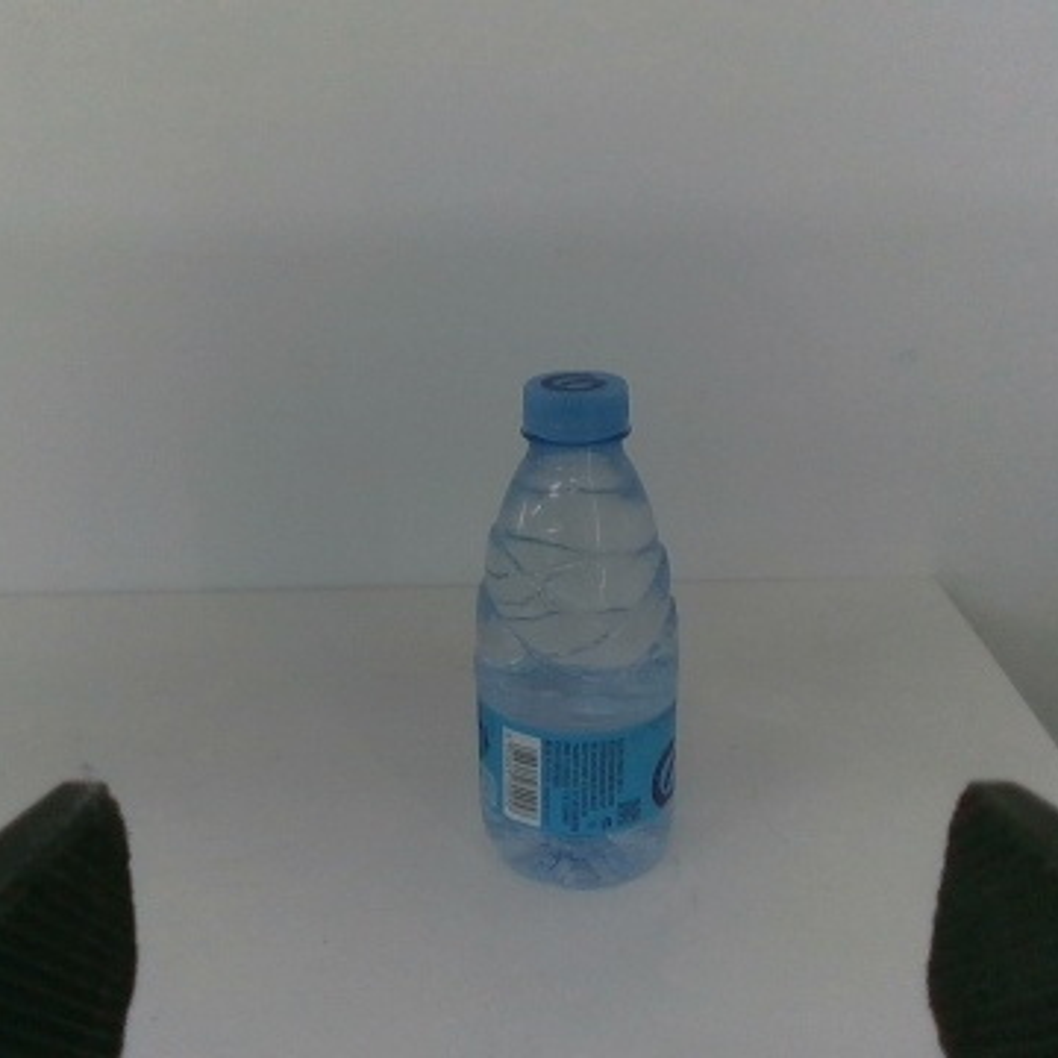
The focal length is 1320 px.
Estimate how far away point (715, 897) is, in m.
0.42
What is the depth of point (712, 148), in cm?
55.9
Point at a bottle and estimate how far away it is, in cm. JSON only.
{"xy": [580, 636], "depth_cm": 39.5}
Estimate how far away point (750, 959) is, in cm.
39.2
